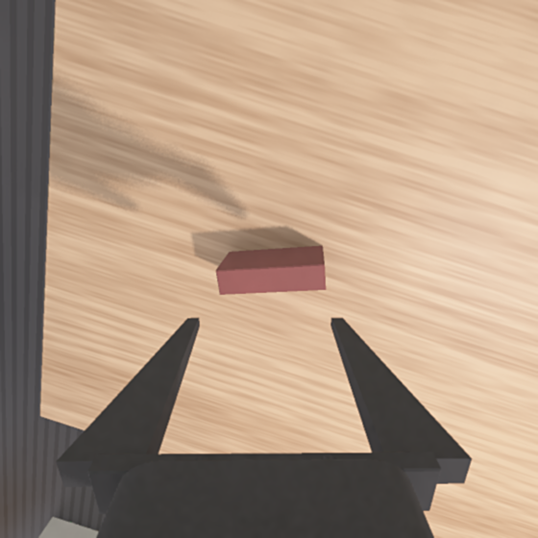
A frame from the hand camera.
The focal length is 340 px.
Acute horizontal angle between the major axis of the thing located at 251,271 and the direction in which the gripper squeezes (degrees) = 6
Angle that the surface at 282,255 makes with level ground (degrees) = 90
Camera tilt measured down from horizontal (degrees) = 68
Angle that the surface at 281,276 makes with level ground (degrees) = 0
